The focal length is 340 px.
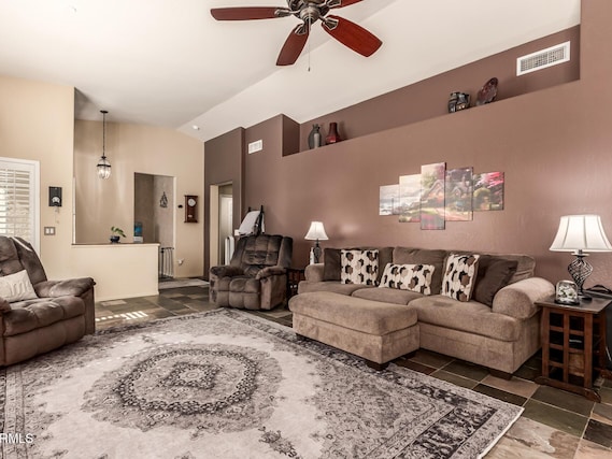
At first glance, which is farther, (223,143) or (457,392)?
(223,143)

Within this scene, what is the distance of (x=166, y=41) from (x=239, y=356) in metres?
3.69

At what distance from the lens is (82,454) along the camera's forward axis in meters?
1.68

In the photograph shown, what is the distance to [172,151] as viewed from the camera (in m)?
7.83

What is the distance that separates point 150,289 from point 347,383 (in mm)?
4606

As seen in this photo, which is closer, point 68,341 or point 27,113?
point 68,341

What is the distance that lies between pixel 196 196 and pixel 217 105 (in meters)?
2.48

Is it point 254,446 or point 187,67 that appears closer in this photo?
point 254,446

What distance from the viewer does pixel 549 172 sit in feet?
10.6

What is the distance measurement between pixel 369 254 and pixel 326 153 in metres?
1.96

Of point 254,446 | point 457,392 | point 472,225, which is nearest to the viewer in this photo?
point 254,446

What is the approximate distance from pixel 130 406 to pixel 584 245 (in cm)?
330

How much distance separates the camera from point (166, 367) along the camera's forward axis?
278 centimetres

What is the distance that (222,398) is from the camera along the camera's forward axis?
226cm

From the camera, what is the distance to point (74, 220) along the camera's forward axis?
6683mm

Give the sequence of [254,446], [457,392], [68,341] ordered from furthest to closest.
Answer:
[68,341] > [457,392] > [254,446]

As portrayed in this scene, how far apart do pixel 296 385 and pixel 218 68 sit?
432 centimetres

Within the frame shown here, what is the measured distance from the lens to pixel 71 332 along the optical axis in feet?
10.5

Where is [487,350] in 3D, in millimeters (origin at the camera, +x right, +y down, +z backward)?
(1418, 949, -2711)

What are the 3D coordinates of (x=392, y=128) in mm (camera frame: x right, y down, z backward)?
(1151, -1359, -4639)

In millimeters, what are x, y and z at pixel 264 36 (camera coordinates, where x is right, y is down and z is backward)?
(-496, -2273, -4032)

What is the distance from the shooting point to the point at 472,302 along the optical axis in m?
3.10

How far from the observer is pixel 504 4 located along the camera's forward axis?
3.27 meters
